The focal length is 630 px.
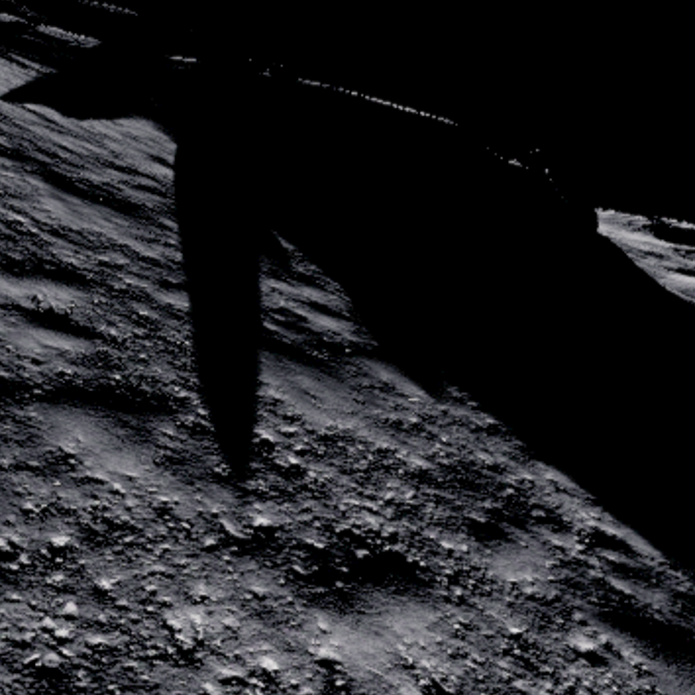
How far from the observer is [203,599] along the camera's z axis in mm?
3282

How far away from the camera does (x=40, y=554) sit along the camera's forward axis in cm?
302

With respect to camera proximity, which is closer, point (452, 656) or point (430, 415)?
point (452, 656)

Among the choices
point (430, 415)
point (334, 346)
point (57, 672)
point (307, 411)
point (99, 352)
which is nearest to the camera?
point (57, 672)

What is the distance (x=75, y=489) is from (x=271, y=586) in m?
1.27

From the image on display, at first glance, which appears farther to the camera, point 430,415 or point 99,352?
point 430,415

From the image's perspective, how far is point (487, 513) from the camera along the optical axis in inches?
219

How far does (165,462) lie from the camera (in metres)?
4.15

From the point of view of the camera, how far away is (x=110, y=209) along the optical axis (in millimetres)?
8534

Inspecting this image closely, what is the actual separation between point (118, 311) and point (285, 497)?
105 inches

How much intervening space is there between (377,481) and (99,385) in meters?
2.35

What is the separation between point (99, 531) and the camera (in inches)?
132

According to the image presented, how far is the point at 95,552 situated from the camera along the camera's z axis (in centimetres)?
320

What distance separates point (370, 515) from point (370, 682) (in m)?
1.46

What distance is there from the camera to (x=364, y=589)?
3.96m

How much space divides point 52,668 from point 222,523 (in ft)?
4.68

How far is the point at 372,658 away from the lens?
138 inches

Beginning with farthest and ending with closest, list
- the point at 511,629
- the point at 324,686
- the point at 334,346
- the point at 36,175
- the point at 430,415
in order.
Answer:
1. the point at 36,175
2. the point at 334,346
3. the point at 430,415
4. the point at 511,629
5. the point at 324,686

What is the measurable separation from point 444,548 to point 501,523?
0.94 metres

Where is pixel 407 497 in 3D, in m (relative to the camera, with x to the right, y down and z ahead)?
(0.45, 1.21, 5.19)

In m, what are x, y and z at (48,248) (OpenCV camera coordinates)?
(-3.23, -1.07, 6.39)

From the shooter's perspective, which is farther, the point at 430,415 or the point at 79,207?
the point at 79,207

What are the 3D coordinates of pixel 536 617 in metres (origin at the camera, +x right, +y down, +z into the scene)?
(1.26, 1.84, 4.55)
